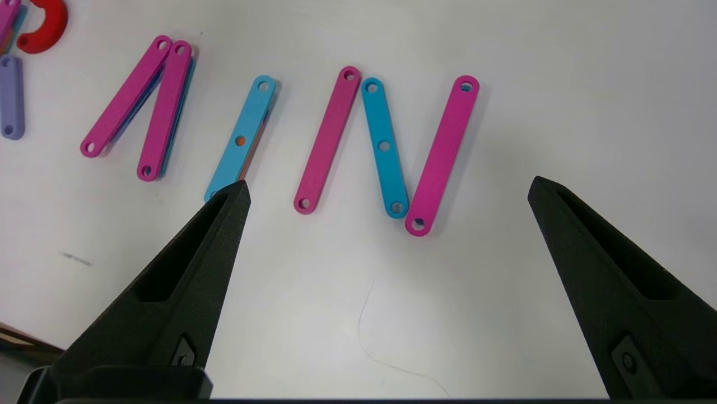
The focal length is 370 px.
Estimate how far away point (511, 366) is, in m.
0.253
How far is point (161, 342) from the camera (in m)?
0.071
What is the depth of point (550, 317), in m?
0.254
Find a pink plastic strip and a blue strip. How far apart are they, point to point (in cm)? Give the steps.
Pink plastic strip: pixel (320, 161), depth ≈ 29.2 cm
Blue strip: pixel (372, 86), depth ≈ 30.2 cm
Difference across the image ≈ 7.7 cm
Depth difference = 30.2 - 29.2 = 1.0 cm
Straight-line distance = √(difference across the image² + depth difference²) = √(7.7² + 1.0²) = 7.8 cm
